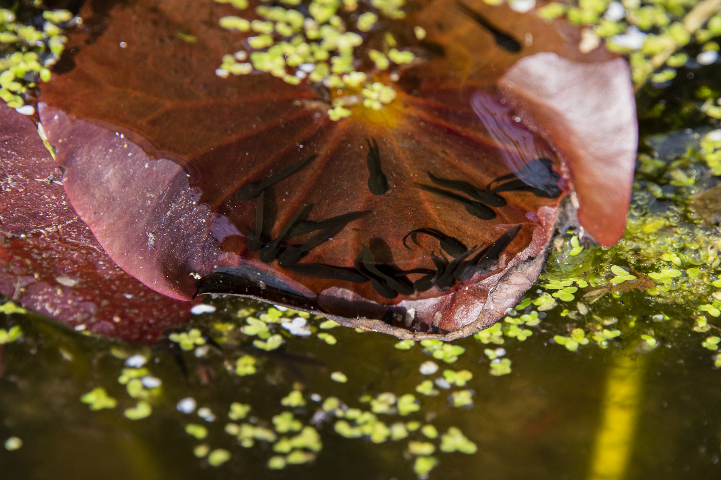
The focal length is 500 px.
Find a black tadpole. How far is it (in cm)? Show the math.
Pixel: (326, 272)
Endpoints: (283, 266), (367, 278)
Span in pixels = √((367 − 283)² + (278 − 266)²) = 85 px
True span ≈ 2.2 cm
Depth = focal length × true span / span in pixels = 500 × 2.2 / 85 = 12.9 cm
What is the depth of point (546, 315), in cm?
15.2
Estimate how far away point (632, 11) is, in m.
0.092
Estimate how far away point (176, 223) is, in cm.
11.9
